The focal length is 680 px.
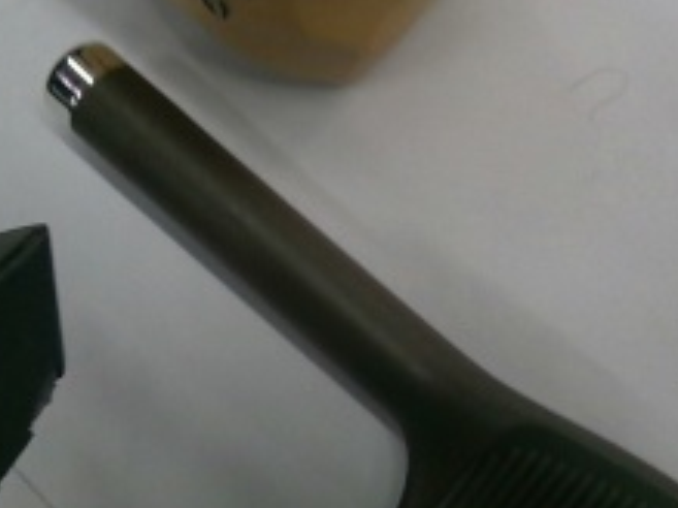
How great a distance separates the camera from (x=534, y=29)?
0.157 metres

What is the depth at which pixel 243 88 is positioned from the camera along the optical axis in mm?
155

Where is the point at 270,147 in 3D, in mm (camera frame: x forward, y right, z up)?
(153, -16, 25)

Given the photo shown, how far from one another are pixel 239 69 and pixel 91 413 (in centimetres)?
8.4

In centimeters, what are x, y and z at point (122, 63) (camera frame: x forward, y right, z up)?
(13.8, -4.6, 4.0)

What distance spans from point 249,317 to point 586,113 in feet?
0.291

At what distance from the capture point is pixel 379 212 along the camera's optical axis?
0.150 metres

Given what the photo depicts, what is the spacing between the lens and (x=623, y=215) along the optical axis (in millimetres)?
150

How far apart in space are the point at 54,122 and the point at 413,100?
0.084m

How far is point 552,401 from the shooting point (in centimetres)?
14.3

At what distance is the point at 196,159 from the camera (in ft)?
0.438

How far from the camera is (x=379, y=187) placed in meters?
0.151

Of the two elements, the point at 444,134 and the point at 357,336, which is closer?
the point at 357,336

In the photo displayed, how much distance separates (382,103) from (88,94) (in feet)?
0.212

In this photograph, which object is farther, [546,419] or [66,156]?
[66,156]

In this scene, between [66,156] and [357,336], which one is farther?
[66,156]

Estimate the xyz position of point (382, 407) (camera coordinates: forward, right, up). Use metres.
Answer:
(0.134, 0.008, -0.030)

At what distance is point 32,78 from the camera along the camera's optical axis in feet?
0.511

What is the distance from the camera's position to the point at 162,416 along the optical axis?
143 mm

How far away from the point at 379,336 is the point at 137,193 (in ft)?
0.211
